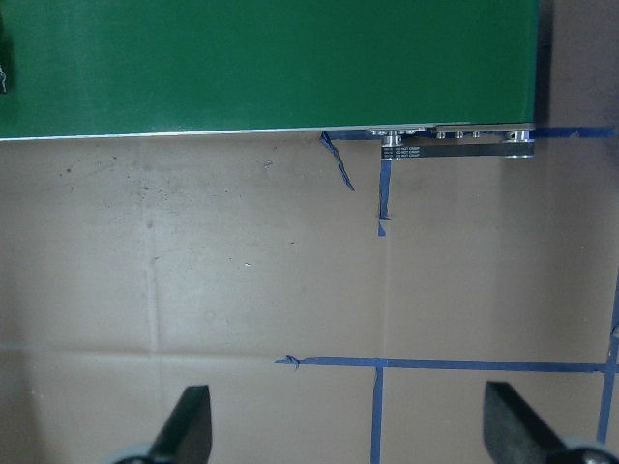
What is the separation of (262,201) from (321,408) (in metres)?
0.239

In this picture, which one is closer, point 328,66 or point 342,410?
point 328,66

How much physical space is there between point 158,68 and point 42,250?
10.05 inches

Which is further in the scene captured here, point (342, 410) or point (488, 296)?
point (342, 410)

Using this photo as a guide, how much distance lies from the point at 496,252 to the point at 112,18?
0.414 meters

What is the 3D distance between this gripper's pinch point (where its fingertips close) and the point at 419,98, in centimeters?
27.7

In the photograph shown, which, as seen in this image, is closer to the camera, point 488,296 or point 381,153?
point 381,153

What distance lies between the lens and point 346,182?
1.487ft

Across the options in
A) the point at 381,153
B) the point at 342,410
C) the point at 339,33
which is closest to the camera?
the point at 339,33

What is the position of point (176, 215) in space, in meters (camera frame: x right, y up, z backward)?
(-0.142, 0.018, -0.473)

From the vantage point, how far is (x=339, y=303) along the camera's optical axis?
477 mm

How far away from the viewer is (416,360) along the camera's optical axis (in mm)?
482

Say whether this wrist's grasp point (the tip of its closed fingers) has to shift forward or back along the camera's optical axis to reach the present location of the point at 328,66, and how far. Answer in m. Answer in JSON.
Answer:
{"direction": "forward", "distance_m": 0.209}

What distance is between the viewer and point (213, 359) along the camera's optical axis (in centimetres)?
49.9

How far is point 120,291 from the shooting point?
0.493 metres

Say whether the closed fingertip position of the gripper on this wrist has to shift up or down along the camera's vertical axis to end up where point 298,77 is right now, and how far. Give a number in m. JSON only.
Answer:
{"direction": "up", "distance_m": 0.185}

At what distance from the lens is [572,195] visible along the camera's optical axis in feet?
1.444

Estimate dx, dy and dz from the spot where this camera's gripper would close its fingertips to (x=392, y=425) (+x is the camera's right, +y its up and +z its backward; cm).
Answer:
(7.7, -15.7, -33.7)

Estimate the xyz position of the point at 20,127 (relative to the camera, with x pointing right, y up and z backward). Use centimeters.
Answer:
(-25.7, 9.3, -39.6)

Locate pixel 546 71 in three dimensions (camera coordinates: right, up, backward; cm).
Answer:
(22.1, 15.1, -42.1)

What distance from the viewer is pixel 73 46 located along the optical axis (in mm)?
382

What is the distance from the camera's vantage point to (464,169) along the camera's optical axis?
443 millimetres

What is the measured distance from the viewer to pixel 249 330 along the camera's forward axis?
490mm

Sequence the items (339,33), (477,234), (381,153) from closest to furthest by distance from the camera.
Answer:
1. (339,33)
2. (381,153)
3. (477,234)

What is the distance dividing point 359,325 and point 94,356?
302mm

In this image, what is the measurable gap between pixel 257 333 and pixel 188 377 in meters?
0.098

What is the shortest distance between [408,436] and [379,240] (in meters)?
0.224
